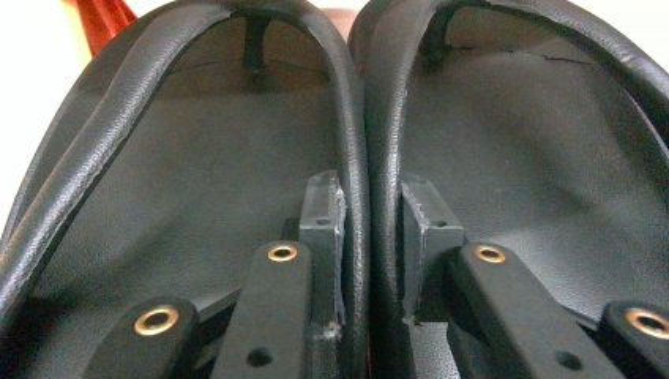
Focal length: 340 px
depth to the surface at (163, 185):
5 in
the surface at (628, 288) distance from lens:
4 in
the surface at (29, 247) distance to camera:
3 in
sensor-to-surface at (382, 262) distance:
3 in
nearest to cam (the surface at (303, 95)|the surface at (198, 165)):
the surface at (198, 165)
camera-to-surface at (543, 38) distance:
7 in
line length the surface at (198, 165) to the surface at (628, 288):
6 in
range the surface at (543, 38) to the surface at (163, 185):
8 in
